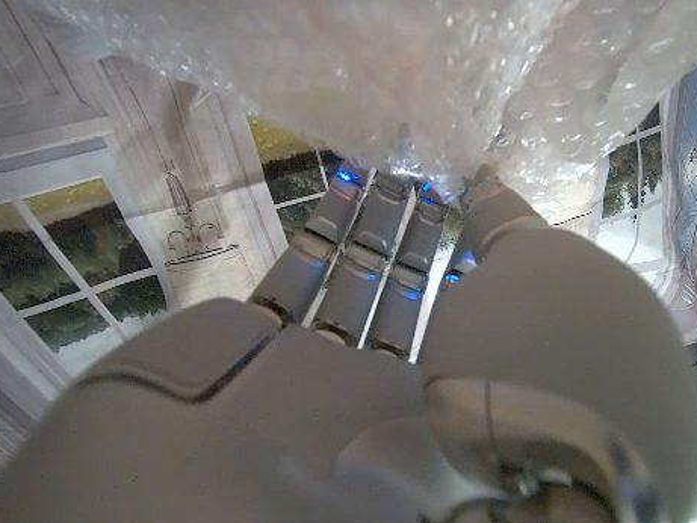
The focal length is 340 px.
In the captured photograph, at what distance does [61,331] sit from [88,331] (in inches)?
1.12

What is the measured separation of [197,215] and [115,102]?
13.8cm

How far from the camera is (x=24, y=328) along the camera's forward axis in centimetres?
50.5

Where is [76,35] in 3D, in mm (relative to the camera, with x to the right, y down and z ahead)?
(-277, -216, 402)

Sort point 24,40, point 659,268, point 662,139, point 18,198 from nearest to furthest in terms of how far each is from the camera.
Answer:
point 24,40
point 18,198
point 662,139
point 659,268

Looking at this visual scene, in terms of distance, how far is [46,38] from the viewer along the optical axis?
1.305 feet

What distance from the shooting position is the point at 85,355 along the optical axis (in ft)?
1.781

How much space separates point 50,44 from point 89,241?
0.655ft

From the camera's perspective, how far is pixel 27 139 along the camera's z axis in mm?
426

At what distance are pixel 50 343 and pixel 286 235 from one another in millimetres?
350

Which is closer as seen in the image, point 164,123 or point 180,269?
point 164,123

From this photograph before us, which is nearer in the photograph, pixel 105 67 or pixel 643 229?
pixel 105 67

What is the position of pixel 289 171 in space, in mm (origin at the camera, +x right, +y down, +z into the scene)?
(-73, -108, 457)

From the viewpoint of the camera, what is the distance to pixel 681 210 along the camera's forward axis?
604mm

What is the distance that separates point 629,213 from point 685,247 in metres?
0.273

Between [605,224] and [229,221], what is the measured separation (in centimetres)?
60.5

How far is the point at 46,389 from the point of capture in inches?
21.60

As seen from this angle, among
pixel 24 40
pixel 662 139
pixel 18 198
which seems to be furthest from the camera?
pixel 662 139

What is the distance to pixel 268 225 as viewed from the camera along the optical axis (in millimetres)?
480

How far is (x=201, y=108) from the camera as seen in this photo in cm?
43.7

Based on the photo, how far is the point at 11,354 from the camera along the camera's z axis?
1.692 ft

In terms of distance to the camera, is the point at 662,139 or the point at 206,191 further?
the point at 662,139

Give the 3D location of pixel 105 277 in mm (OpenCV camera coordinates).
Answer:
(-319, 21, 502)
